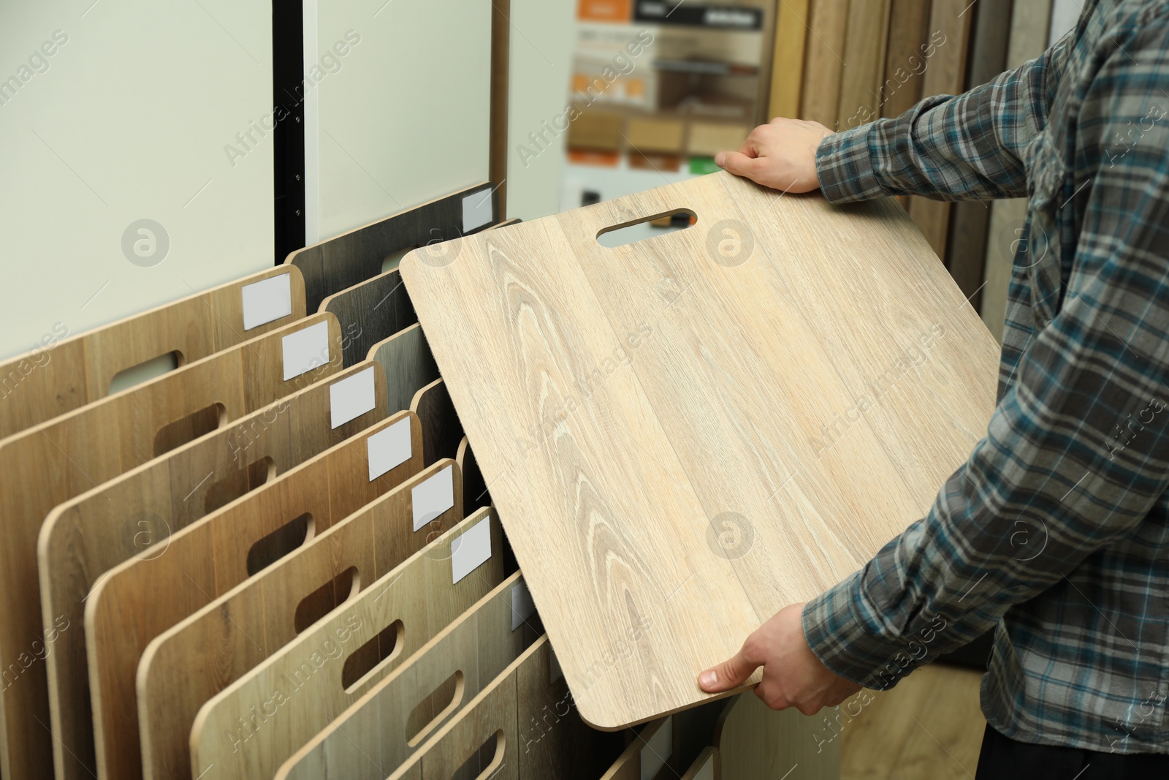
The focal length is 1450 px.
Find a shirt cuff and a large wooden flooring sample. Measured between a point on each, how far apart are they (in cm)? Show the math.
Shirt cuff: pixel (851, 637), depth: about 119.7 cm
Large wooden flooring sample: pixel (701, 417), depth: about 141.8 cm
Offset in the image plane: about 20.7 cm
Depth offset = 141.8 - 119.7 = 22.1 cm
Distance = sqrt(offset in the image plane^2 + depth offset^2) = sqrt(20.7^2 + 22.1^2) = 30.3 cm
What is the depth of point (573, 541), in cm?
131.7
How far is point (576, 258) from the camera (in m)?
1.510
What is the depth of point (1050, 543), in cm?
112.1
